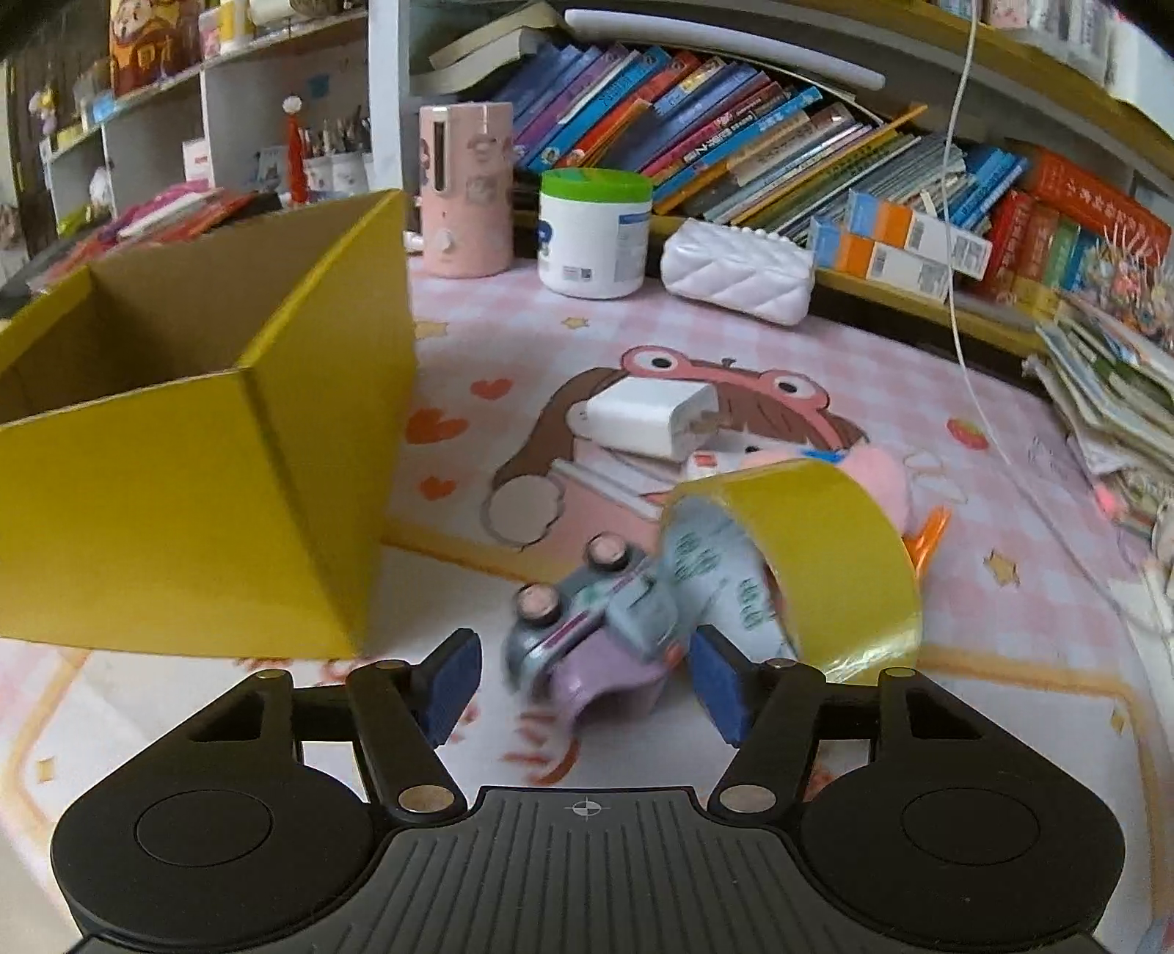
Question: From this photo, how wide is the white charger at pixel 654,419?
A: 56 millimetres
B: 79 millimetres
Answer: A

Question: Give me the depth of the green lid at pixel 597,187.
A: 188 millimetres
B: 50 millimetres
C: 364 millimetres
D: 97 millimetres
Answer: C

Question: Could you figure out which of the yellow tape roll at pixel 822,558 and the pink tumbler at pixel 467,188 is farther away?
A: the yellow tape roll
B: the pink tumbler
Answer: B

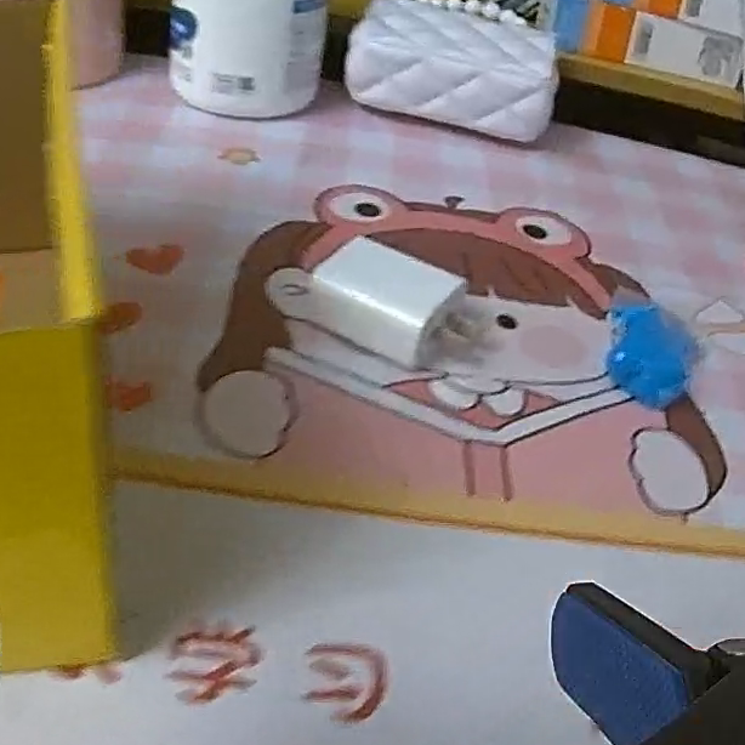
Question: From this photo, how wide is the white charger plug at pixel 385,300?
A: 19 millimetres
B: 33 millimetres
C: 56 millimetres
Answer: C

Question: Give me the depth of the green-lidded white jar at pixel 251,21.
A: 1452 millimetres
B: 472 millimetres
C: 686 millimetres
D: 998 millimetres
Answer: B

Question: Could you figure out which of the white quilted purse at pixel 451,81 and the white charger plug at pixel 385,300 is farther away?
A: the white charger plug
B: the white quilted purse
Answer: B

